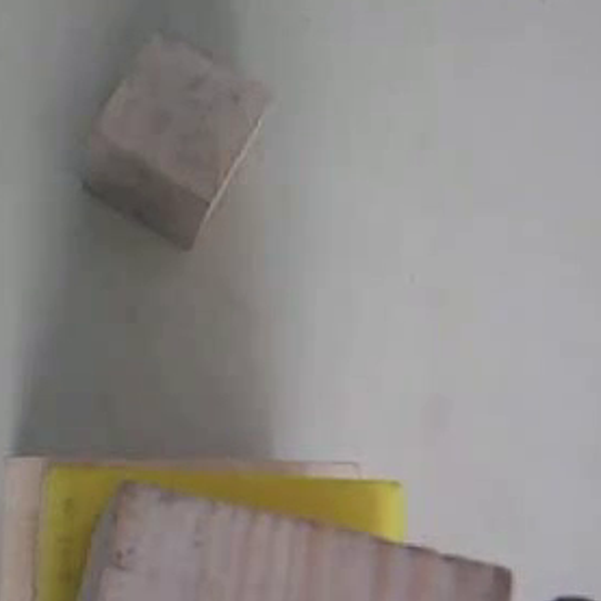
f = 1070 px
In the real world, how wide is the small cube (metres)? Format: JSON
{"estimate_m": 0.039}
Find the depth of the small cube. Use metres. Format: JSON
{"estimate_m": 0.304}
